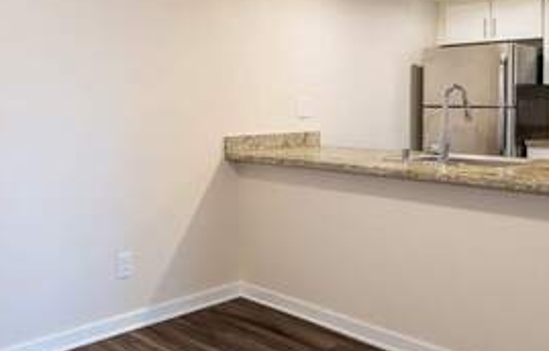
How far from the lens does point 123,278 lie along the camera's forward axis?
122 inches

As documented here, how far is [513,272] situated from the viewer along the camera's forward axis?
2.58m

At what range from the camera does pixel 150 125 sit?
313 cm

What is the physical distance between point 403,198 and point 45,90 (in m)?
1.80

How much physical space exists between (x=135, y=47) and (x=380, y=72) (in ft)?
7.88

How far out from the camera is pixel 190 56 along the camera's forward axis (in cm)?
327

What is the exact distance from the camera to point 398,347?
9.78 feet

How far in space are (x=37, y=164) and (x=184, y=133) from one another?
889 millimetres

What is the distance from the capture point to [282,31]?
12.6ft

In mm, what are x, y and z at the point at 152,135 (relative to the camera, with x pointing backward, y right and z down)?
(-3142, -685, -226)

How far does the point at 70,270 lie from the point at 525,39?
3.98 metres

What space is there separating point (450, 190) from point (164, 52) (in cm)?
163

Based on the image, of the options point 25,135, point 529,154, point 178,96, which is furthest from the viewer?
point 529,154

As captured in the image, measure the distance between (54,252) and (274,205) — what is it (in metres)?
1.29

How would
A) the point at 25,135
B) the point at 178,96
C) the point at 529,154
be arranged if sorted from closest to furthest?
the point at 25,135, the point at 178,96, the point at 529,154

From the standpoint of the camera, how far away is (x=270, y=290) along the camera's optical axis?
358 centimetres

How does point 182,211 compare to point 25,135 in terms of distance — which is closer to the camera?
point 25,135

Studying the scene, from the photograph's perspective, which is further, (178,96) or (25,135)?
(178,96)

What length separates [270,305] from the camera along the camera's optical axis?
356 cm

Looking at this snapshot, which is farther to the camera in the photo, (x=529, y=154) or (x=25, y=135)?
(x=529, y=154)

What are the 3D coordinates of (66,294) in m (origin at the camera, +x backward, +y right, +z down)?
(-2.87, -1.05, 0.58)

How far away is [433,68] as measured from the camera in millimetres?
5003

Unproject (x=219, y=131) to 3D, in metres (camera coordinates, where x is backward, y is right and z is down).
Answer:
(-3.50, -0.35, -0.28)
